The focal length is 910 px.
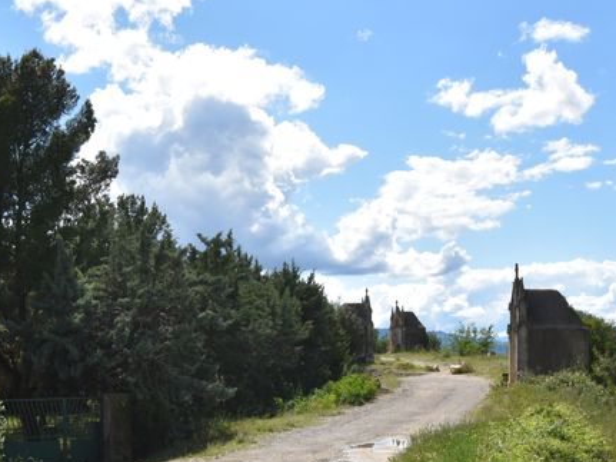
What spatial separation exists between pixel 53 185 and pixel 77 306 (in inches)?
295

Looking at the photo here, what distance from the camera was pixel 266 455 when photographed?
17.4m

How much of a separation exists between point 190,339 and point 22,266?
6.44 m

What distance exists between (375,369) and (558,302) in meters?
11.8

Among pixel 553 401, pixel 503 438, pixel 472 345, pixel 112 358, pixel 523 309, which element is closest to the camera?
pixel 503 438

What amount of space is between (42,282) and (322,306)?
1759 centimetres

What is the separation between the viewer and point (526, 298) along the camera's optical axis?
37973 mm

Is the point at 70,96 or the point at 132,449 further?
the point at 70,96

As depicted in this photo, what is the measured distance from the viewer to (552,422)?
18.8m

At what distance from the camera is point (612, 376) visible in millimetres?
37738

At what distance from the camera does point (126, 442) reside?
20.3 m

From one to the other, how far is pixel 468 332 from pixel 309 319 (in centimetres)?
3268

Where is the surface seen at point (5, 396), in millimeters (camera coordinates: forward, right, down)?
(22148, -7718, 4202)

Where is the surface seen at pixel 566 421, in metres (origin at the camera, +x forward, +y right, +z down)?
(19.64, 5.37, 4.03)

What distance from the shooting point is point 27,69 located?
1080 inches

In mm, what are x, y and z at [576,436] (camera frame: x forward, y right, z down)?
(17940, 5104, 3983)

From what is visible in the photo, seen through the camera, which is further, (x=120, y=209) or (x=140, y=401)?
(x=120, y=209)

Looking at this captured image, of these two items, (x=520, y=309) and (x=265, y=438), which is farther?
(x=520, y=309)

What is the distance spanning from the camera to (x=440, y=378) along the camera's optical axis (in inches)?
1787

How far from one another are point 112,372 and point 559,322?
21.9 m

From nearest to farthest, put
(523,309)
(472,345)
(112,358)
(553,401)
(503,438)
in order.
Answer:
(503,438) → (112,358) → (553,401) → (523,309) → (472,345)

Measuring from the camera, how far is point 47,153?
27280 mm

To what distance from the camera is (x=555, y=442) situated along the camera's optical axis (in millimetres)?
16246
